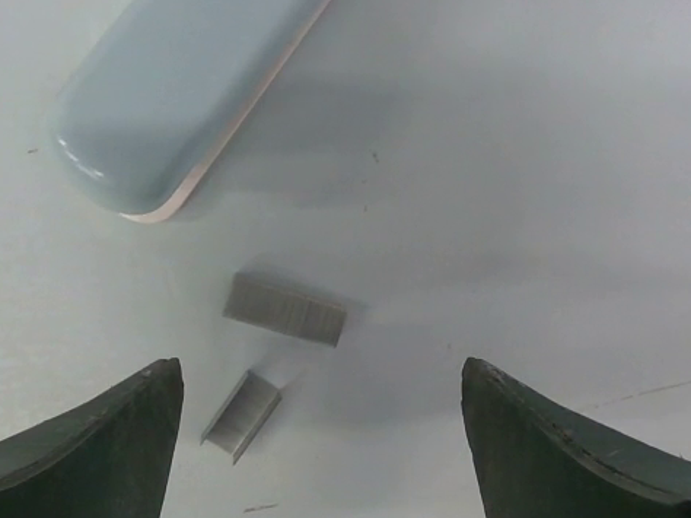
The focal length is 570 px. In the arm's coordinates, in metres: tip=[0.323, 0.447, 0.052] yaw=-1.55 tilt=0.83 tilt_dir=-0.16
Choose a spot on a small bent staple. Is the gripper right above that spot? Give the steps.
Small bent staple: at (254, 399)
Going straight down, the gripper lands at: (303, 350)
Error right in the image ≈ -0.015 m
Error up in the image ≈ -0.015 m
Image right, in the arm's axes = (cos(yaw), sin(yaw)) = (cos(-1.55), sin(-1.55)) = (0.021, -1.000)
Image up, in the arm's axes = (-sin(yaw), cos(yaw)) = (1.000, 0.021)
Move = error right × image right + error up × image up = -0.015 × (0.021, -1.000) + (-0.015) × (1.000, 0.021) = (-0.015, 0.015) m
Target = tip + move = (0.323, 0.447) + (-0.015, 0.015) = (0.308, 0.462) m
Length of the move = √((-0.015)² + 0.015²) = 0.021 m
Lined up (within 0.02 m)? 0.021 ≥ 0.02, so no
